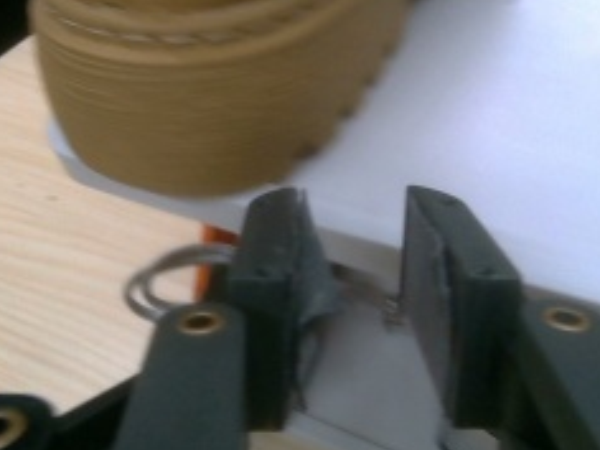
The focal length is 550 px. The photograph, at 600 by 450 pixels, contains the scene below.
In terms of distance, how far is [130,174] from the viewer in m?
0.14

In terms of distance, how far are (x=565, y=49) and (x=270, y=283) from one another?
145 millimetres

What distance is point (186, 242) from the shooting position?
35.4 cm

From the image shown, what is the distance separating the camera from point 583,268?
0.11 m

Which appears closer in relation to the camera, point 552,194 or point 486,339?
point 486,339

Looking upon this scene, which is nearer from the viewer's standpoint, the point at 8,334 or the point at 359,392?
the point at 359,392

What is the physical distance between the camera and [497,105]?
16.0cm

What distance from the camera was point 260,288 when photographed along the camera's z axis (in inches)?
2.95

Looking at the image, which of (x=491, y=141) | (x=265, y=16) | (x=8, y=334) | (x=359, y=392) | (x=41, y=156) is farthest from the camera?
(x=41, y=156)

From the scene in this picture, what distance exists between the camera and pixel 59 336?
12.65 inches

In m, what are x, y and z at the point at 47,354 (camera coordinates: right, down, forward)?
(-0.143, 0.073, 0.315)

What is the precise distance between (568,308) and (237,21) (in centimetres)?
8.9

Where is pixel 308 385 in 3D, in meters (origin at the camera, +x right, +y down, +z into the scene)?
(0.004, 0.079, 0.279)

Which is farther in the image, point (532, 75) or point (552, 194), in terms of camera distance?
point (532, 75)

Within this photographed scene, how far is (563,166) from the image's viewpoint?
137 millimetres

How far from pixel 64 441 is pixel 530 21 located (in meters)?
0.18

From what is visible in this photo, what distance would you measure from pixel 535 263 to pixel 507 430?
0.04 meters

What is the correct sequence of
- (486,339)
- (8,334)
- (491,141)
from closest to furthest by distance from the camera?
(486,339), (491,141), (8,334)

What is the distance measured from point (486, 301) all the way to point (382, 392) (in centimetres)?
20.9

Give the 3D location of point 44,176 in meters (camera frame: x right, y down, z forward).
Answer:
(-0.190, -0.036, 0.410)

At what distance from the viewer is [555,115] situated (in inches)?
6.12

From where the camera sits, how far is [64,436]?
6.2 cm

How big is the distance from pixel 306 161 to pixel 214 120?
0.096ft
